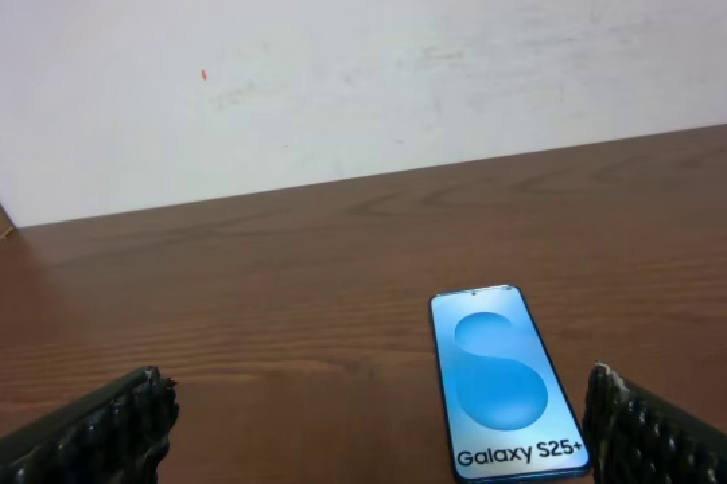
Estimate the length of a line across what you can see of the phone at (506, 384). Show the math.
Actual size: about 7.3 cm
Opposite edges: (441, 394), (557, 377)
Size in the image = sqrt((557 - 441)^2 + (394 - 377)^2) = 117 px
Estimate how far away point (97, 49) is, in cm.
52.0
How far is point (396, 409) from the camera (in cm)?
28.3
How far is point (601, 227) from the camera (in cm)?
42.5
